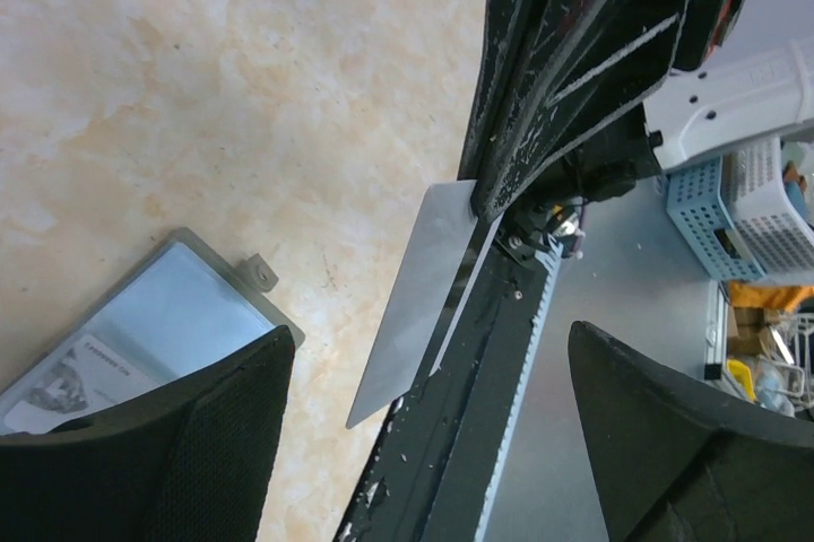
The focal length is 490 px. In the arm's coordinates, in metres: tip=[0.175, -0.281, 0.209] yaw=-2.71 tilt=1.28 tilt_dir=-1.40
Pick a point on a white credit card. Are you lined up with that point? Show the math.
White credit card: at (92, 378)
Going straight down, the gripper lands at: (428, 335)
Error right in the image ≈ -0.068 m
Error up in the image ≈ -0.006 m
Image right, in the arm's axes = (cos(yaw), sin(yaw)) = (cos(-2.71), sin(-2.71)) = (-0.908, -0.418)
Image up, in the arm's axes = (-sin(yaw), cos(yaw)) = (0.418, -0.908)
Move = error right * image right + error up * image up = -0.068 * (-0.908, -0.418) + (-0.006) * (0.418, -0.908) = (0.059, 0.034) m
Target = tip + move = (0.175, -0.281) + (0.059, 0.034) = (0.234, -0.247) m
Length of the move = sqrt(0.059^2 + 0.034^2) = 0.068 m
Lined up (within 0.02 m)? 0.068 >= 0.02, so no
